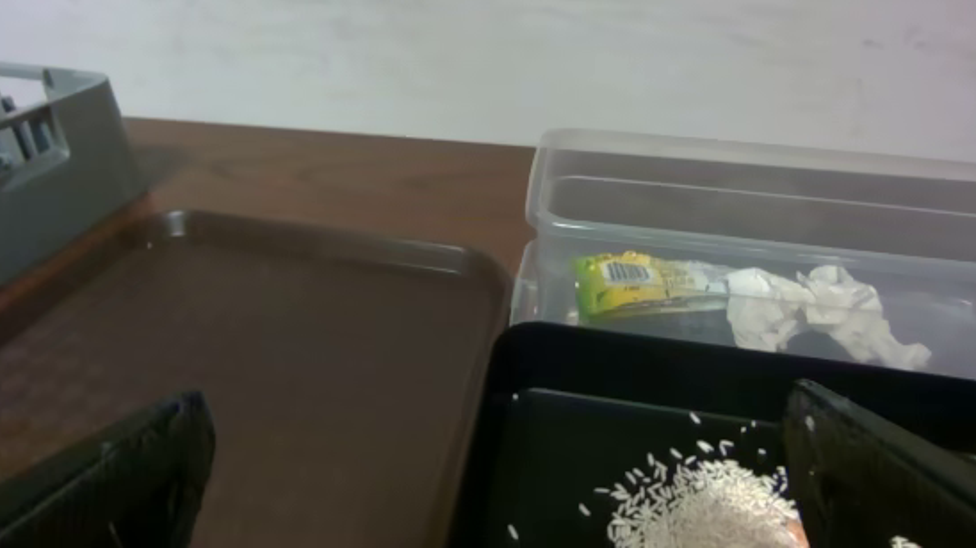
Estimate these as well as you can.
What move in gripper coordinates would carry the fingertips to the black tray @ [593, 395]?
Right by 59 mm, down by 147 mm and forward by 179 mm.
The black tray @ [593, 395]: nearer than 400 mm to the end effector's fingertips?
Yep.
